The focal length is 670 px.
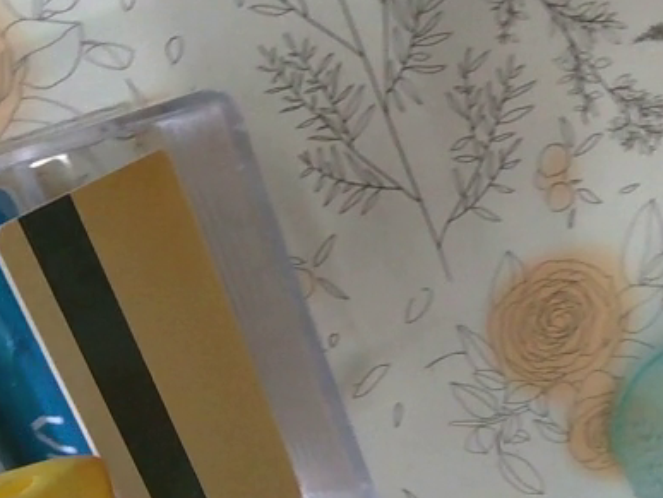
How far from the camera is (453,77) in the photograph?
16.9 centimetres

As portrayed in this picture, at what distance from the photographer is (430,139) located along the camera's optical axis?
17.2 cm

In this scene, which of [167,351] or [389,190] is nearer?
[167,351]

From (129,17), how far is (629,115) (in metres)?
0.132

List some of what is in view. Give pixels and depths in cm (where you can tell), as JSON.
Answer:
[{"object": "clear plastic box", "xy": [252, 266]}, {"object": "tan-orange card", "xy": [165, 382], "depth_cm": 11.9}]

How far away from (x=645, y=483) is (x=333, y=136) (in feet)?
0.413

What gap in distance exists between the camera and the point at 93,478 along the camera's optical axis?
0.303 feet

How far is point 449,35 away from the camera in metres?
0.166

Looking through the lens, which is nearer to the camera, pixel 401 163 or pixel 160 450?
pixel 160 450

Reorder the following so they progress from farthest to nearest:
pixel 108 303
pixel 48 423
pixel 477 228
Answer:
1. pixel 477 228
2. pixel 48 423
3. pixel 108 303

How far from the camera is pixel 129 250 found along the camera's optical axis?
11.7 cm

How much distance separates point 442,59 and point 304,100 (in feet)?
0.121

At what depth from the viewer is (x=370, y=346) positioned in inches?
7.25

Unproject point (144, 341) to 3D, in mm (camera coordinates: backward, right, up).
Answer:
(-116, -31, -15)

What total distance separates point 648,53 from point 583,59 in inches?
0.78

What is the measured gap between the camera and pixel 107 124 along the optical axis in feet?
0.526

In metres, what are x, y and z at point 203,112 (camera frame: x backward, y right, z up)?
(-0.163, -0.031, 0.033)

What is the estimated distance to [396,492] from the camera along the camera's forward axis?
0.645 ft
